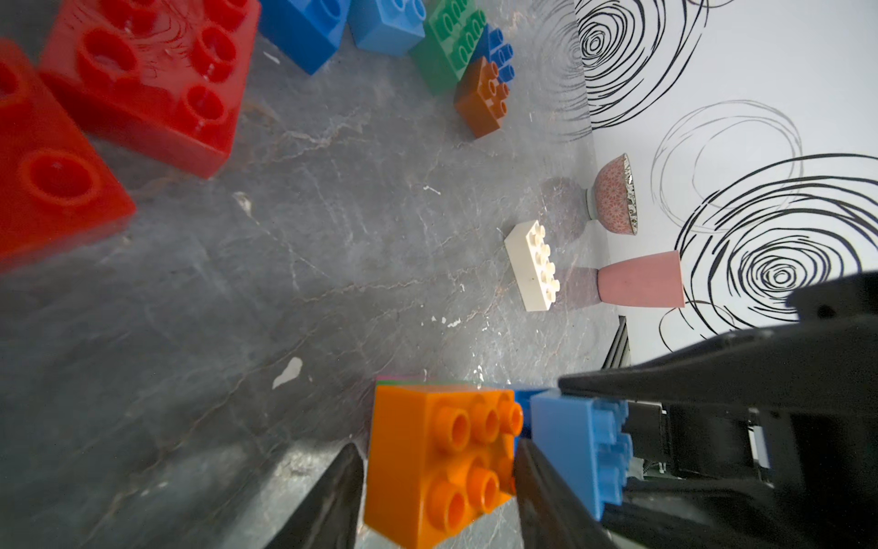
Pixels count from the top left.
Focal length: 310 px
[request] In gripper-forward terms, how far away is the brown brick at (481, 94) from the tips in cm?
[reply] Roughly 16.4 centimetres.
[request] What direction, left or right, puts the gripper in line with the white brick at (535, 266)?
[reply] Hmm, right.
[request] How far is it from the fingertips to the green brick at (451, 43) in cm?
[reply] Close to 19.2 centimetres.
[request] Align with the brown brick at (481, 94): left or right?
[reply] Right, I think.
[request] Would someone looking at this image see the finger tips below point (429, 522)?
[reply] No.
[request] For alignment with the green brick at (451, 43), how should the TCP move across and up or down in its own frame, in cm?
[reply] It's 0.9 centimetres right and 12.1 centimetres up.
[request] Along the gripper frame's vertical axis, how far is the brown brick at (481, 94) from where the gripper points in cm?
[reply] Looks like 9.8 centimetres up.
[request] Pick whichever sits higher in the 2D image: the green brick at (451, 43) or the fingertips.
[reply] The green brick at (451, 43) is higher in the 2D image.
